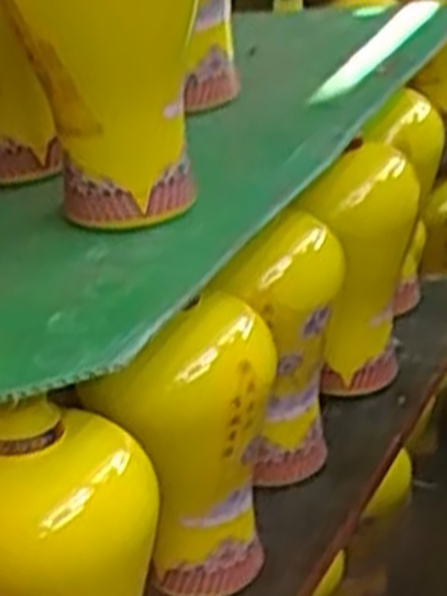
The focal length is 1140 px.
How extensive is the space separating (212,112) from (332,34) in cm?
15.7

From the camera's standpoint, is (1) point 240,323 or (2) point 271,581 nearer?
(1) point 240,323

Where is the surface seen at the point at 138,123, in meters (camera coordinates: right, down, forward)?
(-0.041, -0.082, 0.553)

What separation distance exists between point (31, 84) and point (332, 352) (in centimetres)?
30.1

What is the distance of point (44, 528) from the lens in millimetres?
475

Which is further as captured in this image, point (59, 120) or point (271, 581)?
point (271, 581)

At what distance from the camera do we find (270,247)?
2.235 feet

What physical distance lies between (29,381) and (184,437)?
0.515 feet

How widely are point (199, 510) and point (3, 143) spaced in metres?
0.227

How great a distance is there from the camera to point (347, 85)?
0.707 m

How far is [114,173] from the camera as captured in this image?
55.3 centimetres

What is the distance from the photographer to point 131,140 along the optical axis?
0.552m

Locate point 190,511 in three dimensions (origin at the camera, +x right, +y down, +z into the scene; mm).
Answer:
(-18, 116, 611)

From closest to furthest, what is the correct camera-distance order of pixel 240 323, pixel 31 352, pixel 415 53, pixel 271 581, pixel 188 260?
pixel 31 352 → pixel 188 260 → pixel 240 323 → pixel 271 581 → pixel 415 53

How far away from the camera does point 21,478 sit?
18.67 inches

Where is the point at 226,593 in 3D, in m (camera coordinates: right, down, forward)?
(0.002, 0.170, 0.643)

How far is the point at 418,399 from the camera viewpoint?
2.724 ft

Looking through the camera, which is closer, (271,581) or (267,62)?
(271,581)

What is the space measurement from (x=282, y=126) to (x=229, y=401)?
185 millimetres

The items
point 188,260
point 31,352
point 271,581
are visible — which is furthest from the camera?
point 271,581

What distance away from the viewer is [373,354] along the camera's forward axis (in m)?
0.795

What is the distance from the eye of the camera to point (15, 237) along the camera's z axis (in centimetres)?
59.0

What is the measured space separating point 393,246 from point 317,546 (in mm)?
205
